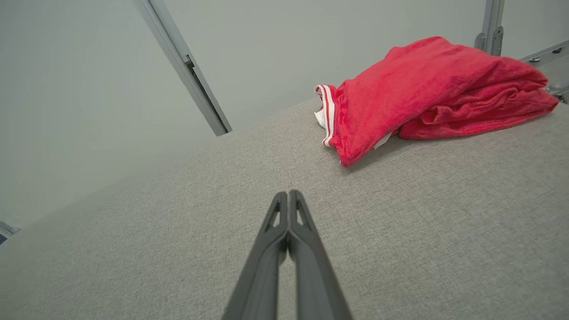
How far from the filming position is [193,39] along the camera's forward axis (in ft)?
2.060

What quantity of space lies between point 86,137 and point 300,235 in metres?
0.951

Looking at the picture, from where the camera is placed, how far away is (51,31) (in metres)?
0.546

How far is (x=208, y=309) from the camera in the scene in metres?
0.173

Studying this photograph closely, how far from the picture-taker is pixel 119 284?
0.717ft

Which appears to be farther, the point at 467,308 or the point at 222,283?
the point at 222,283

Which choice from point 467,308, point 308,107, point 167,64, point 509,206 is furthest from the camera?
point 167,64

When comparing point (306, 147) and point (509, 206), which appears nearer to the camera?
point (509, 206)

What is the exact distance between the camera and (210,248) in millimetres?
215

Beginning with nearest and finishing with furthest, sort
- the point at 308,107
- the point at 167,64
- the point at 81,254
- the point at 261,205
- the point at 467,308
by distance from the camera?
the point at 467,308, the point at 261,205, the point at 81,254, the point at 308,107, the point at 167,64

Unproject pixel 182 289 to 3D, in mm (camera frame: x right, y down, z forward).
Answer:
(-89, 97, 192)

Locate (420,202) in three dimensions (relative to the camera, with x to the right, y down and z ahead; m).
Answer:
(0.116, 0.020, 0.184)

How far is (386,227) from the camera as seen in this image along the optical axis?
0.582ft

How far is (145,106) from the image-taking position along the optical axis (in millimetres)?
705

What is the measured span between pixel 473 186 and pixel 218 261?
9.08 inches

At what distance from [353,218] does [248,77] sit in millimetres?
658

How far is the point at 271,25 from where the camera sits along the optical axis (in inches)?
25.07

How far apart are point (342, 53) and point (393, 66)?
531mm

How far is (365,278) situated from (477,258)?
75 millimetres

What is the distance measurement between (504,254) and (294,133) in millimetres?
266

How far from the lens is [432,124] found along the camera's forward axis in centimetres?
21.4

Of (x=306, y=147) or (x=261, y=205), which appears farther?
(x=306, y=147)

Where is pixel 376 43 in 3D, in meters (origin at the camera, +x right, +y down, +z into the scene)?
(0.307, -0.445, 0.710)
